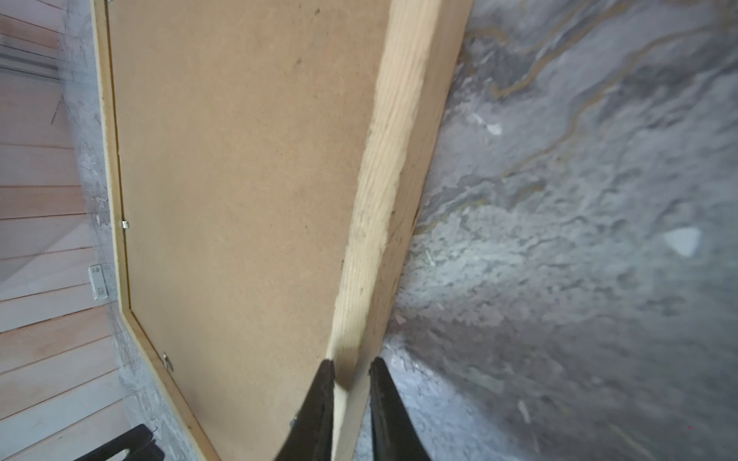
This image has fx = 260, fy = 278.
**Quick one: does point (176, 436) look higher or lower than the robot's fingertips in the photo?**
lower

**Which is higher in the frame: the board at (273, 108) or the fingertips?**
the board at (273, 108)

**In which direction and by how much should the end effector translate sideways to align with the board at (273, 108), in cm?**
left by 3.1

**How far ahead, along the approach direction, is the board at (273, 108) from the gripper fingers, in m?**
0.057

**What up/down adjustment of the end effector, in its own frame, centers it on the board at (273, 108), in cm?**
up by 8.0

